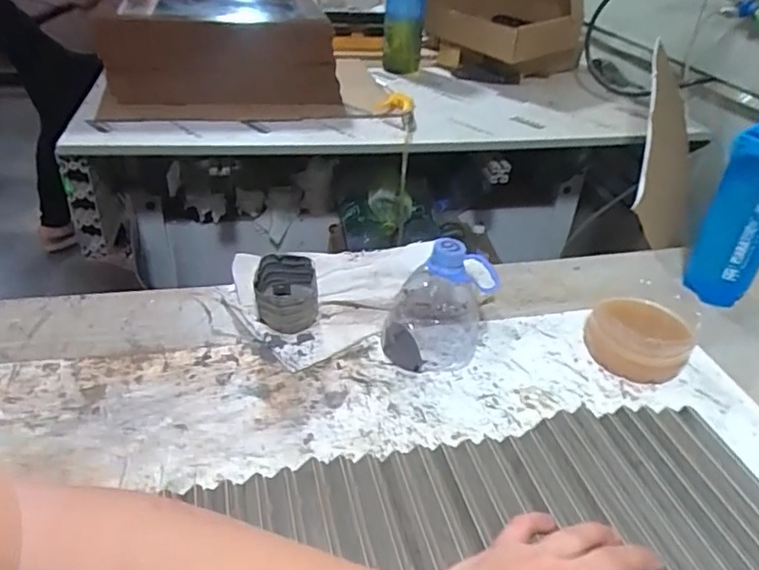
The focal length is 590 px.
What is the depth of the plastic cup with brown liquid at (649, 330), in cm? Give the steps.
Edge pixels: (582, 330), (698, 330)
Real span: about 12.4 cm
Span in pixels = 698 - 582 = 116 px
Distance = focal length * real span / span in pixels = 590 * 12.4 / 116 = 63.1 cm
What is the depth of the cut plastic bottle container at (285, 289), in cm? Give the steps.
Edge pixels: (286, 254), (286, 334)
Real span: about 8.5 cm
Span in pixels = 334 - 254 = 80 px
Distance = focal length * real span / span in pixels = 590 * 8.5 / 80 = 62.7 cm
